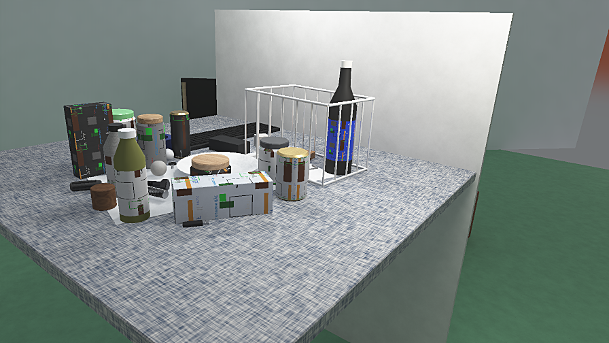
Is the spot at pixel (457, 278) or is the box at (221, 196) the farther one from the camera?
The spot at pixel (457, 278).

Is the bolt at (160, 184) more distant from the camera than 47 centimeters? Yes or no?
Yes.

Can you tell how far the can at (291, 173) is from the camera? Measure in centimetres.
Around 87.8 centimeters.

When you look at this picture and think about how far things are from the camera, which would you say is nearer, the spot at pixel (249, 171) or the spot at pixel (124, 197)?
The spot at pixel (124, 197).

In this picture, how far from the camera is the spot at pixel (207, 155)? Measure in centimetres.
Around 88.5 centimeters.

Need depth of the spot at pixel (245, 67) from the camera. Measure in centimetres.
Around 162.5 centimeters.

How far does the spot at pixel (242, 168) lie from the point of view of this shot? Measure in centimetres.
Around 108.8 centimeters.

